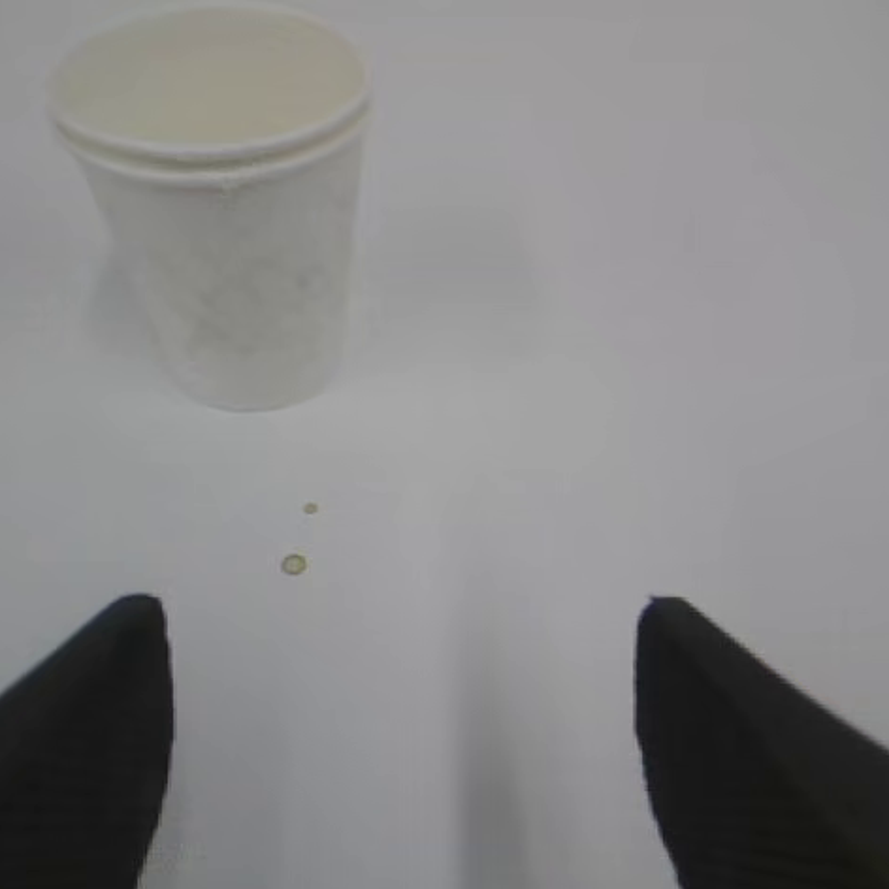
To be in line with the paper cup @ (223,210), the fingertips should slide 40mm left.
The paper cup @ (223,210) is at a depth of 208mm.
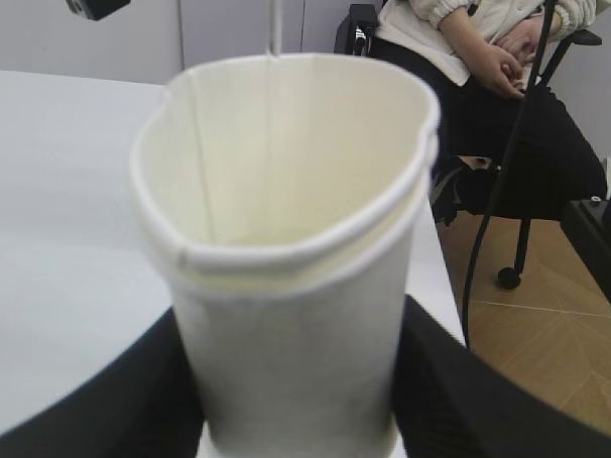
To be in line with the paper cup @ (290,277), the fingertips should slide 2mm left.
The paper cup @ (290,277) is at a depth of 72mm.
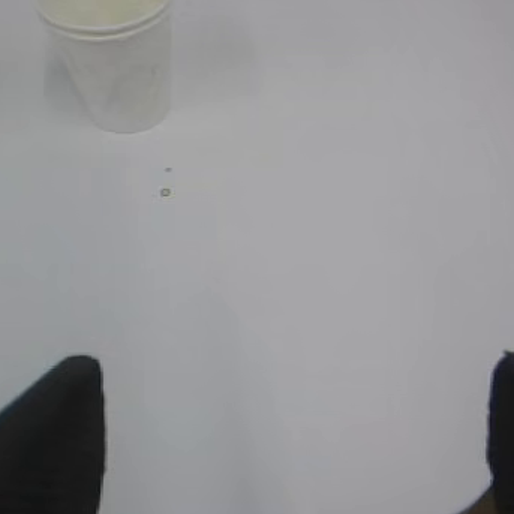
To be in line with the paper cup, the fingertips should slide 101mm left.
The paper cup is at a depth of 404mm.
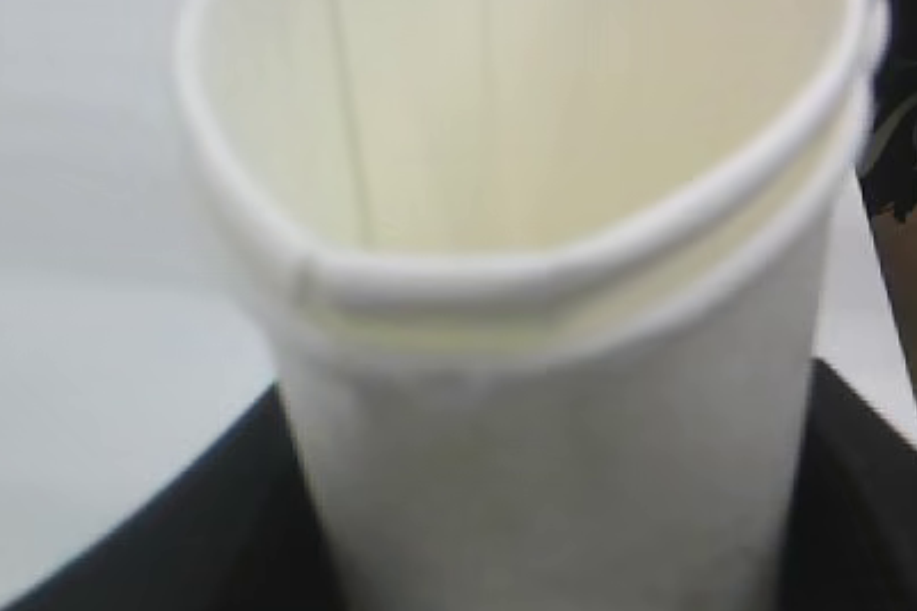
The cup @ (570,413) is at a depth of 75mm.
